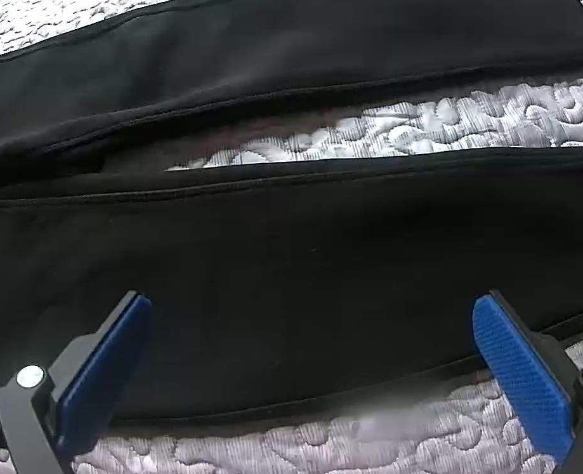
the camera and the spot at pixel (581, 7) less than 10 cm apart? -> no
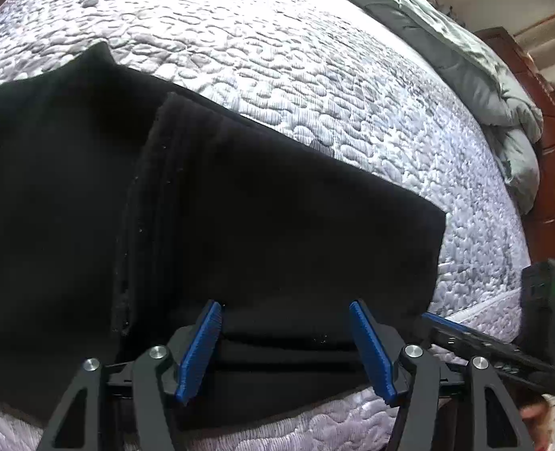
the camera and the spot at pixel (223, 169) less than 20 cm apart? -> yes
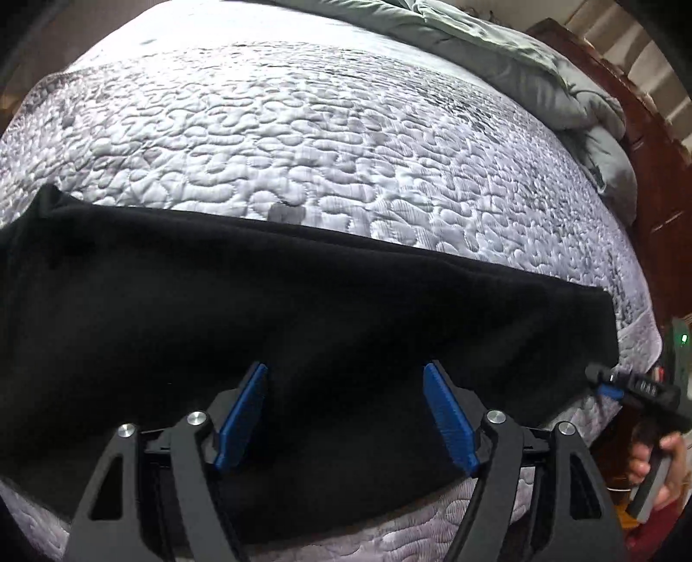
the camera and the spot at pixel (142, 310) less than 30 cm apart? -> yes
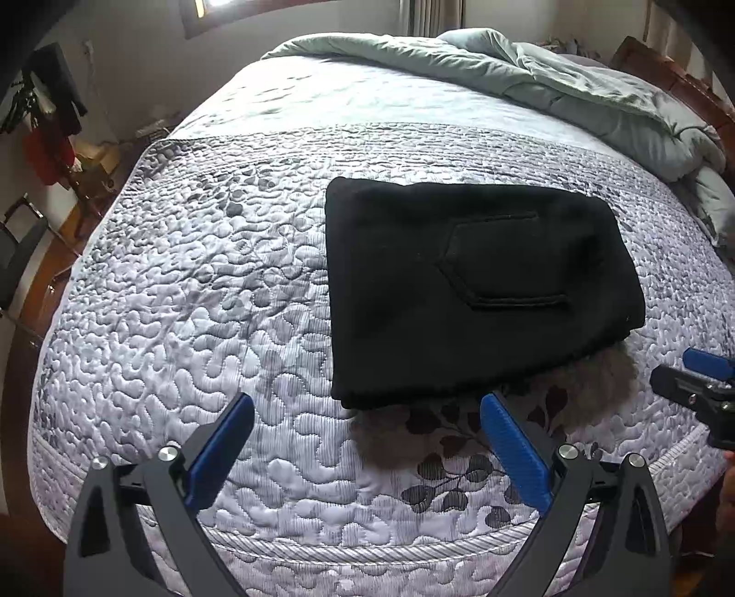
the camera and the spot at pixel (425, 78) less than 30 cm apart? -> no
